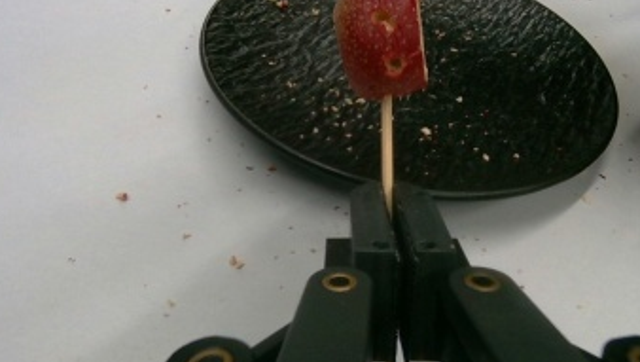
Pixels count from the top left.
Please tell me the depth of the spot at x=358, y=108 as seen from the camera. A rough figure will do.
19 cm
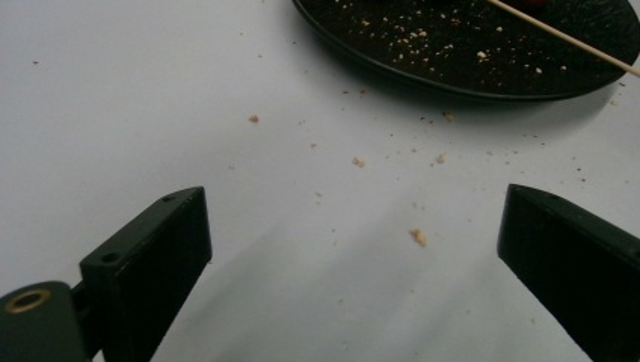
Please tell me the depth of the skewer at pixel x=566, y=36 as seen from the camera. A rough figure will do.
18 cm
